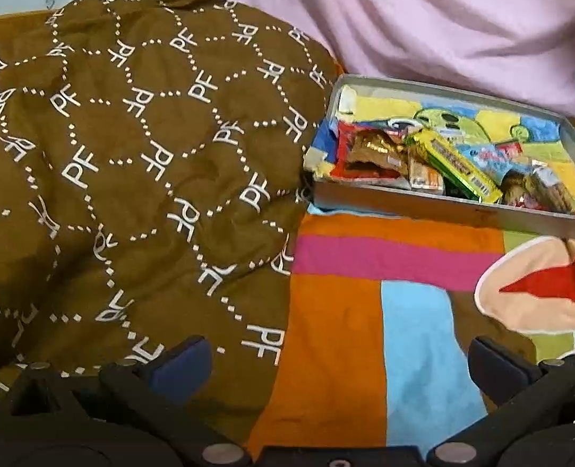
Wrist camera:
Query: How far does the spot at (126,341) lie from the point of view of this shot?
A: 6.1cm
B: 11.2cm
C: 3.4cm
D: 20.5cm
Result: D: 20.5cm
Query: Which is further off, the shallow grey tray at (469,210) or the gold-brown packet at (373,149)?
A: the shallow grey tray
B: the gold-brown packet
Result: B: the gold-brown packet
Query: Of the two, the brown patterned quilt at (97,175) and the yellow-green bar at (453,165), which is closest to the camera?
A: the yellow-green bar
B: the brown patterned quilt
Result: B: the brown patterned quilt
Query: Quick one: depth of the colourful bedspread at (389,292)?
A: 64.1cm
B: 15.0cm
C: 31.0cm
D: 7.2cm
Result: C: 31.0cm
